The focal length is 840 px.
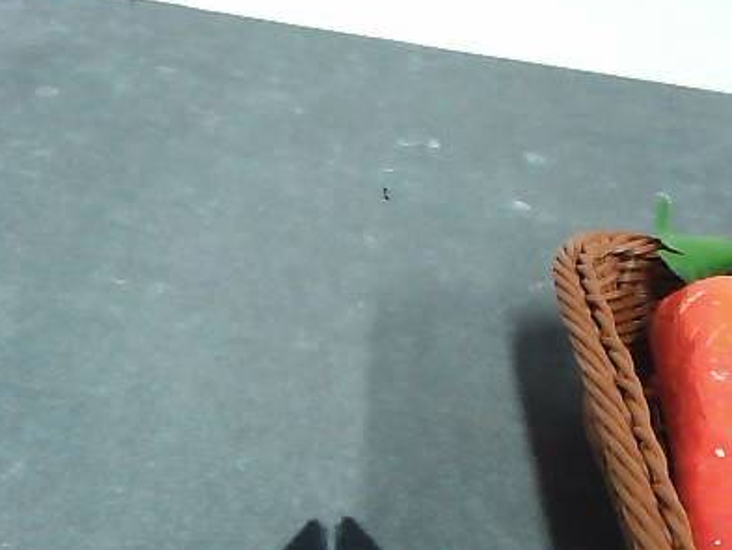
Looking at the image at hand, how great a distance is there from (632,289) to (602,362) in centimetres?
8.1

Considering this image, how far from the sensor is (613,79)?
0.73 metres

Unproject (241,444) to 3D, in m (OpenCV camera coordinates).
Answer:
(-0.044, 0.060, 0.295)

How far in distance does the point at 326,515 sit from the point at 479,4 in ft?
1.76

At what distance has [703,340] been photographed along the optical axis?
0.923 feet

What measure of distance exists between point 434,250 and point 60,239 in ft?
0.60

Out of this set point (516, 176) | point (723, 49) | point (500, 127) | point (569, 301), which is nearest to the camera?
point (569, 301)

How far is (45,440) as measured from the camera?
28.1 centimetres

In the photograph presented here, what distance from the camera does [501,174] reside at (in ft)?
1.74

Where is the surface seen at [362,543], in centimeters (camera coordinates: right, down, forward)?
(0.0, 3.7, 11.5)

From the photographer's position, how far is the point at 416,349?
0.36 m

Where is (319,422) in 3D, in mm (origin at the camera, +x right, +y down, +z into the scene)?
(-17, 55, 312)

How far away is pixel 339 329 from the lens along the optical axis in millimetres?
365

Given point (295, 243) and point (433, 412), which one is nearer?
point (433, 412)

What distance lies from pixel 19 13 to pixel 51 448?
18.63 inches

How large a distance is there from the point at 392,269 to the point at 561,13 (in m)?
0.39

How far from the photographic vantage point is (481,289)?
1.349ft

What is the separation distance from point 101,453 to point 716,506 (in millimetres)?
195

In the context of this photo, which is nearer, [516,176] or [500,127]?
[516,176]

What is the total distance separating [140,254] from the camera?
0.39 meters

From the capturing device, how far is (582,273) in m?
0.30

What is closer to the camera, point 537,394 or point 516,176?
point 537,394

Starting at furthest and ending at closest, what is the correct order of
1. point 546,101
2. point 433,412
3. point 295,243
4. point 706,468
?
point 546,101 > point 295,243 > point 433,412 > point 706,468
